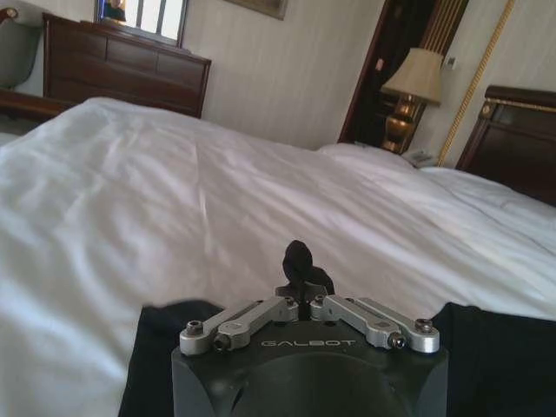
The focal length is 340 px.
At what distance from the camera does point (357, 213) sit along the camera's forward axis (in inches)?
33.86

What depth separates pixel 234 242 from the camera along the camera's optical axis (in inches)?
22.59

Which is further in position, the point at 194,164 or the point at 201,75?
the point at 201,75

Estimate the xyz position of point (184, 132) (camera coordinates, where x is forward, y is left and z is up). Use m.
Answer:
(1.186, 0.331, 0.280)

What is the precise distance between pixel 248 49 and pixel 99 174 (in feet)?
9.612

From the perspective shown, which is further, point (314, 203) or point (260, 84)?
point (260, 84)

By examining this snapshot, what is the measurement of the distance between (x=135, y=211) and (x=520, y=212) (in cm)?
145.6

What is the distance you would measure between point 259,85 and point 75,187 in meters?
3.051

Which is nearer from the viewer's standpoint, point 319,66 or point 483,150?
point 483,150

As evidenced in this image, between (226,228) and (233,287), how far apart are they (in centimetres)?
17.3

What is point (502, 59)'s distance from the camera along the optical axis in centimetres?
208.6

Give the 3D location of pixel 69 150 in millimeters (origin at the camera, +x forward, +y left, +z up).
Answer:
(765, 473, 141)

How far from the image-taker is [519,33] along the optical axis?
201.5 cm

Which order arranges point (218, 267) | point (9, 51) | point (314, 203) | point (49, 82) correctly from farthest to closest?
1. point (49, 82)
2. point (9, 51)
3. point (314, 203)
4. point (218, 267)

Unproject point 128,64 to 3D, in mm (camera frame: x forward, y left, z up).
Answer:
(2594, 1160, 1133)

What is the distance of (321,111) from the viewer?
144.70 inches

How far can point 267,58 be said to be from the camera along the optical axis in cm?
330.1

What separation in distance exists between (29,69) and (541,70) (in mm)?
3411

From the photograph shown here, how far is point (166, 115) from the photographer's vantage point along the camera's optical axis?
134.5 centimetres

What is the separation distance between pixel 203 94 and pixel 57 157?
2.319 meters

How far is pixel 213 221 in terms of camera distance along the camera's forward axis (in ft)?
2.040

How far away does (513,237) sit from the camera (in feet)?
2.930

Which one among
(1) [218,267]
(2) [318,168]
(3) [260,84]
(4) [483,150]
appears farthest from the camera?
(3) [260,84]
